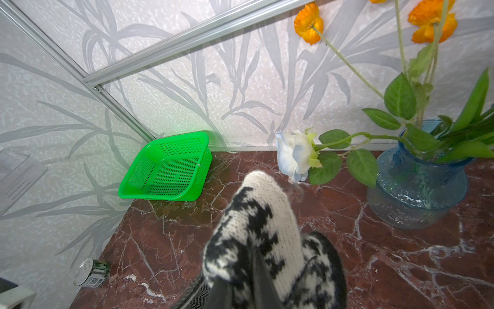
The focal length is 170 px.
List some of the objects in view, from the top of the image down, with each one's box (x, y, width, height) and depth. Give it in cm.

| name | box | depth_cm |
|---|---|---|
| orange artificial flower | [408, 0, 49, 43] | 27.0 |
| orange artificial flower | [294, 2, 29, 43] | 28.9 |
| blue glass vase | [367, 120, 107, 109] | 28.7 |
| white artificial flower | [276, 130, 46, 52] | 22.4 |
| green plastic basket | [118, 132, 94, 69] | 76.2 |
| small tin can | [73, 258, 37, 30] | 55.5 |

